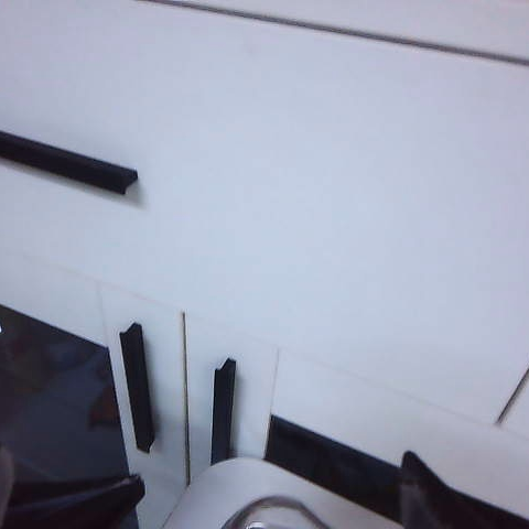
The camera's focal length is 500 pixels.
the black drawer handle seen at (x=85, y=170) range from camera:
278 mm.
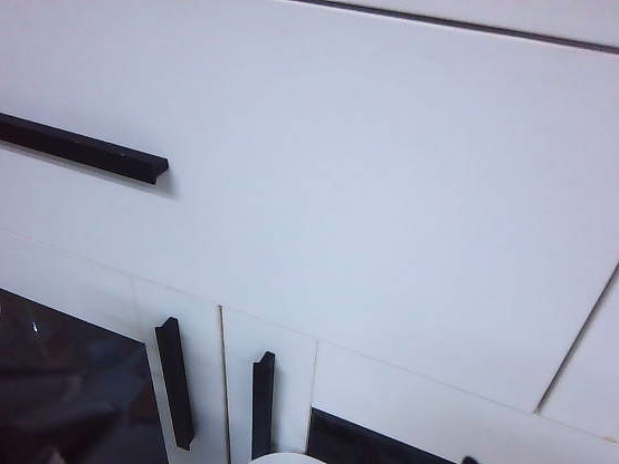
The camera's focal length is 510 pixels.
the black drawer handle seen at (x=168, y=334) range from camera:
355 mm.
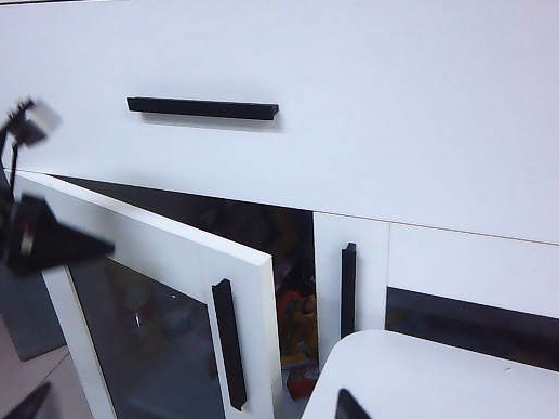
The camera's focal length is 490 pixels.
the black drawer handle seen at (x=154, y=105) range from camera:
450 mm.
